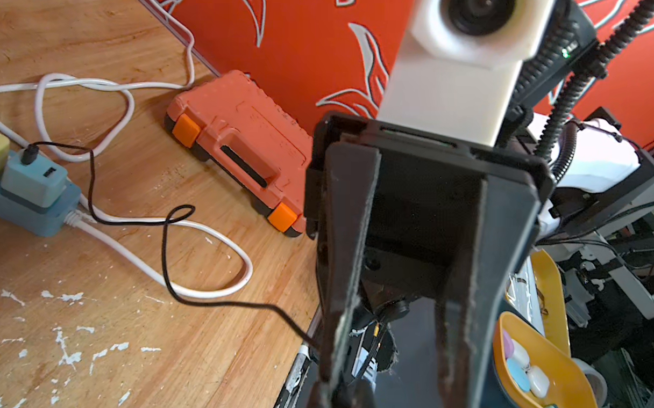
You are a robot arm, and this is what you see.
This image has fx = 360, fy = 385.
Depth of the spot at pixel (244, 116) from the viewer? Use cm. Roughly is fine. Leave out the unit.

60

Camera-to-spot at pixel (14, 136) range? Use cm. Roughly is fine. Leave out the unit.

41

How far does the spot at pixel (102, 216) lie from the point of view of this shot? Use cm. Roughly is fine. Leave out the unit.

42

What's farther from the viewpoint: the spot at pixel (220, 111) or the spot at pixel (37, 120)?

spot at pixel (220, 111)

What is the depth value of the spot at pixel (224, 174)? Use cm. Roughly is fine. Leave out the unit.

58

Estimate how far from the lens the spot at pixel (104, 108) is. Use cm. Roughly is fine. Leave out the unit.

51

